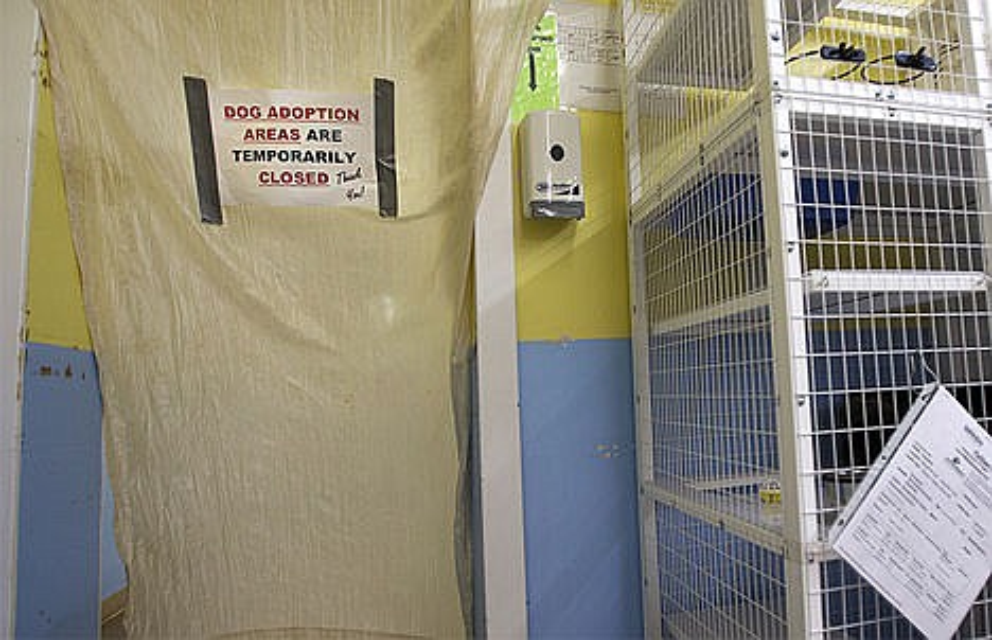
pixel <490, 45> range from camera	1.5 m
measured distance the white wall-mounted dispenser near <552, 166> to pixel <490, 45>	0.4 m
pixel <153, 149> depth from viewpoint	1.5 m
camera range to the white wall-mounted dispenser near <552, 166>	1.8 m
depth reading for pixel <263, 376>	1.5 m
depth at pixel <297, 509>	1.5 m
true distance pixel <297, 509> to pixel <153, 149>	0.7 m
